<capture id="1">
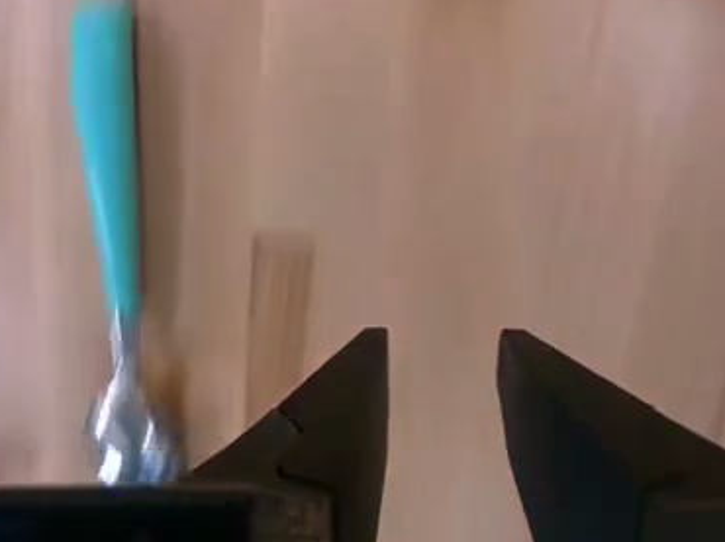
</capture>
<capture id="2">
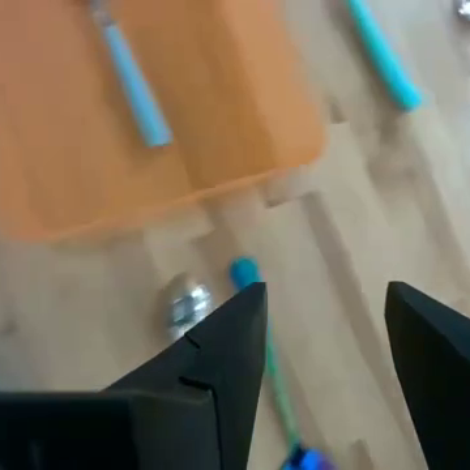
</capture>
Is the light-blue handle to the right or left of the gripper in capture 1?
left
